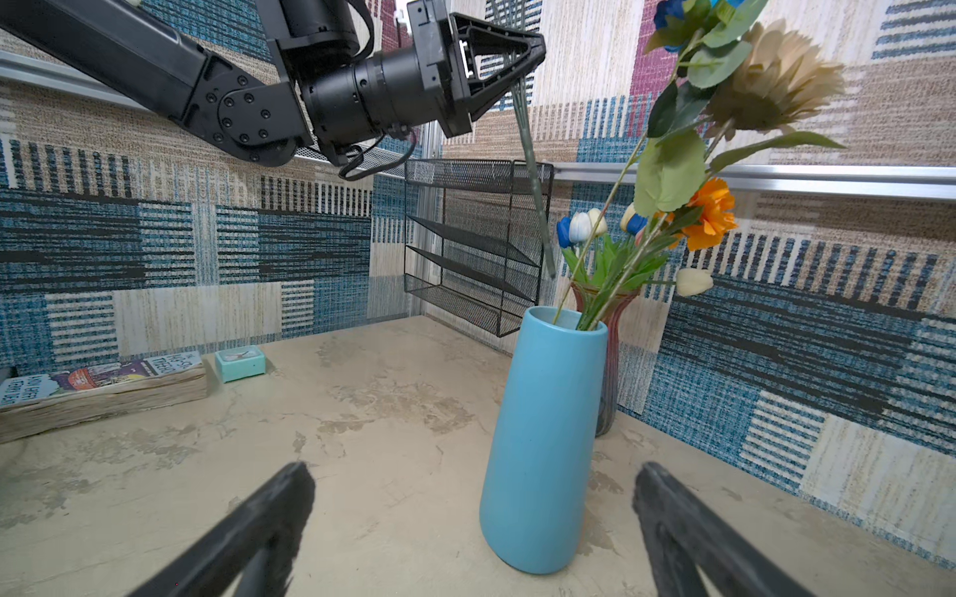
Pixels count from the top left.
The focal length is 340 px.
Prompt: Tap the orange flower at 705,235 on its right side, camera view. Does the orange flower at 705,235 end up closer or farther, relative to the blue vase?
Response: closer

Prompt: If the blue vase is handed over to where the orange flower at 705,235 sits, which way does it travel in the image, right or left?
Response: right

